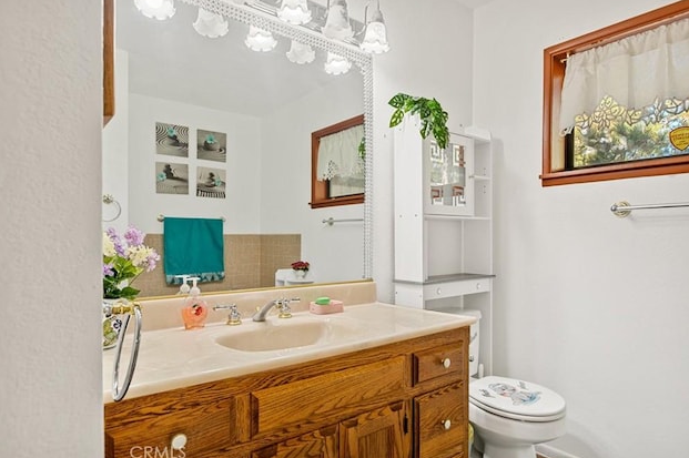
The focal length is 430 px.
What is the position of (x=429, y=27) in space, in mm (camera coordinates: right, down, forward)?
(464, -1098, 2321)

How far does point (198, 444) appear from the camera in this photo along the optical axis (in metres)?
0.96

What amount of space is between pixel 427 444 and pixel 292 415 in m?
0.61

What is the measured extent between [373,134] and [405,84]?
36cm

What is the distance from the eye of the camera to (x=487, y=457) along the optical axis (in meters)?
1.95

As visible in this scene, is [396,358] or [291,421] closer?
[291,421]

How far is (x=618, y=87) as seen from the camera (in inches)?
78.7

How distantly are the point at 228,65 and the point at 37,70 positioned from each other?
125cm

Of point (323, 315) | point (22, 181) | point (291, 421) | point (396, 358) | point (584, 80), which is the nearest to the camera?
point (22, 181)

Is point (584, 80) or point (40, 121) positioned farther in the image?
point (584, 80)

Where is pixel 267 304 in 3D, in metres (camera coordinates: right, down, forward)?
(-0.28, 0.28, 1.59)

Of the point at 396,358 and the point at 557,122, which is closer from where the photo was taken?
the point at 396,358

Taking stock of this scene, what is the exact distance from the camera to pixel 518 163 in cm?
235

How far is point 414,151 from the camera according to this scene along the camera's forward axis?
6.61ft

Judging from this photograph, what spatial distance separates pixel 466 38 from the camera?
2538 millimetres

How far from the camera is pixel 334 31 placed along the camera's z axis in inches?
70.9

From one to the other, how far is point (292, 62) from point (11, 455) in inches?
66.0

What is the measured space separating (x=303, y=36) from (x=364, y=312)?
1217 millimetres

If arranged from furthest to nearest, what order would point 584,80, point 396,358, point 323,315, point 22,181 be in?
1. point 584,80
2. point 323,315
3. point 396,358
4. point 22,181

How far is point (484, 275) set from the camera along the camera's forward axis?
238cm

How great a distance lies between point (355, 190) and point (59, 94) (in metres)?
1.58

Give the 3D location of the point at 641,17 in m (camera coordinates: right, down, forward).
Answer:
(1.33, -0.95, 1.91)

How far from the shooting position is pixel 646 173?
188 cm
